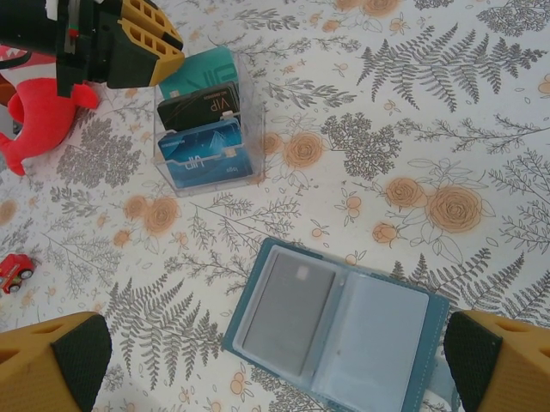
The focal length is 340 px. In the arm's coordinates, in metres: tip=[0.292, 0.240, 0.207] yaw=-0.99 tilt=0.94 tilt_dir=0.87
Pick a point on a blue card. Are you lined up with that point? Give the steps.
Blue card: pixel (204, 154)
Going straight down, the gripper lands at: (368, 345)
Gap right in the picture ≈ -0.136 m
Gap up in the picture ≈ 0.180 m
Picture right, in the arm's axes = (cos(yaw), sin(yaw)) = (cos(-0.99), sin(-0.99)) = (0.549, -0.836)
Picture up, in the arm's axes = (-sin(yaw), cos(yaw)) = (0.836, 0.549)
Move = gap right × picture right + gap up × picture up = -0.136 × (0.549, -0.836) + 0.180 × (0.836, 0.549) = (0.076, 0.213) m
Goal = tip + move = (0.292, 0.240) + (0.076, 0.213) = (0.368, 0.453) m
Distance to move = √(0.076² + 0.213²) = 0.226 m
Lined up (within 0.02 m)? 0.226 ≥ 0.02, so no
